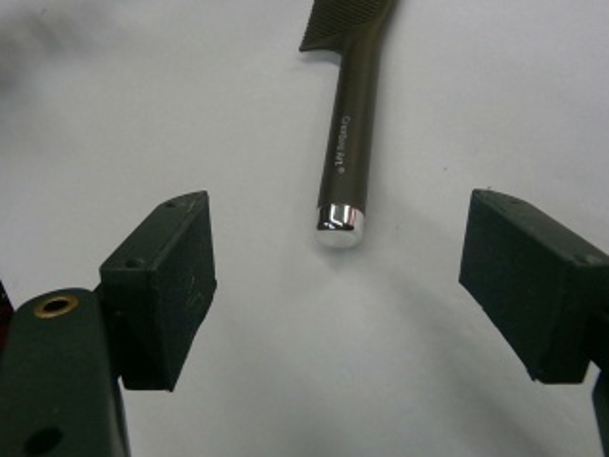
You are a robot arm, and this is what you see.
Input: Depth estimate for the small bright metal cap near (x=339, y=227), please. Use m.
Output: 0.150m
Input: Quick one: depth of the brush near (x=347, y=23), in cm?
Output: 20.9cm
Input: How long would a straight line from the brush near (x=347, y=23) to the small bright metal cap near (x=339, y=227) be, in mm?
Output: 120mm
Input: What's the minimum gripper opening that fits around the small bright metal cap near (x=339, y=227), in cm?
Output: 1.7cm
